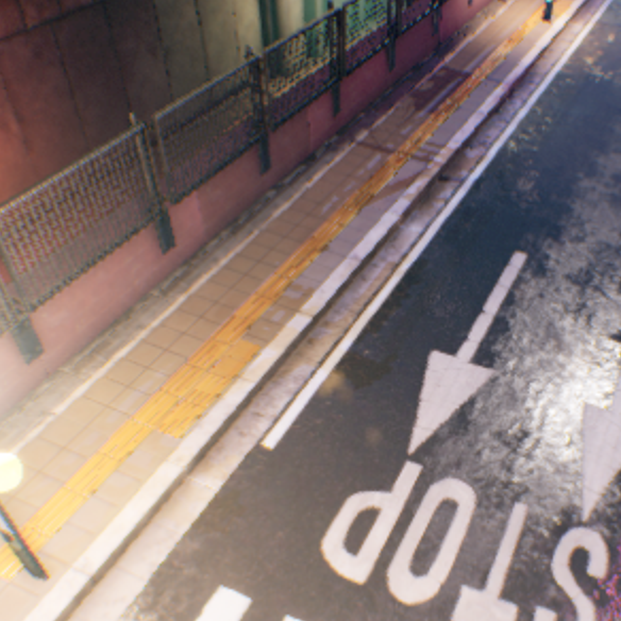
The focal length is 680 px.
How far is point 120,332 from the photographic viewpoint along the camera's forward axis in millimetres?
9118

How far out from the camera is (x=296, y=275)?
32.6ft

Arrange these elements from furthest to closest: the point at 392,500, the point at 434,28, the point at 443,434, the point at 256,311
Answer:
the point at 434,28
the point at 256,311
the point at 443,434
the point at 392,500

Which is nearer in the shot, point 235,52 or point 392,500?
point 392,500

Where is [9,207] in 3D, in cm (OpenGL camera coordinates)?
(-273, 92, -719)

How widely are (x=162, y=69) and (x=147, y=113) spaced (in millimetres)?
1552

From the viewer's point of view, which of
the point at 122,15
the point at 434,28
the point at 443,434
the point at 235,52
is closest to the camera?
the point at 443,434

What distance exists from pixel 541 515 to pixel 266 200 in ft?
22.0

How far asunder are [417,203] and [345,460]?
5472 millimetres

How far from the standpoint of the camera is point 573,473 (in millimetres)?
7288

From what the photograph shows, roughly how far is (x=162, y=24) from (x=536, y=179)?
52.8ft

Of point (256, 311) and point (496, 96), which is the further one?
point (496, 96)

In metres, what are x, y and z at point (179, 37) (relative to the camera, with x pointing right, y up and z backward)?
(-4.05, 8.96, -24.93)

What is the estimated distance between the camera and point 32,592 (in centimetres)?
654

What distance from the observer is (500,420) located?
7960 millimetres

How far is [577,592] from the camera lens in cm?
620

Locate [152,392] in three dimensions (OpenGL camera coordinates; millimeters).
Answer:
(-1767, -998, -8362)

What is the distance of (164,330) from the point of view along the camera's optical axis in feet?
30.1

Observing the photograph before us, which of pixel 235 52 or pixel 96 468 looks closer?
pixel 96 468

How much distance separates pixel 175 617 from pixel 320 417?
2.72 meters

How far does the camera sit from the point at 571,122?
13.9 meters

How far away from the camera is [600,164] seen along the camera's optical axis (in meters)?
12.6

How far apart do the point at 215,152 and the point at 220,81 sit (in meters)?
1.38
